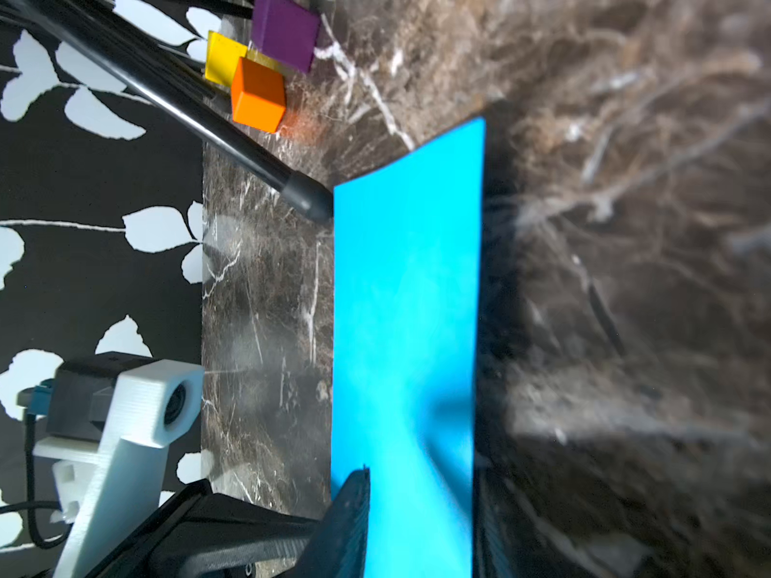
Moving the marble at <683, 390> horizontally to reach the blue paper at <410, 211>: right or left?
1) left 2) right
1)

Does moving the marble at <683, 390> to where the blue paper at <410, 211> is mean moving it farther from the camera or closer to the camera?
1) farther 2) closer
1)

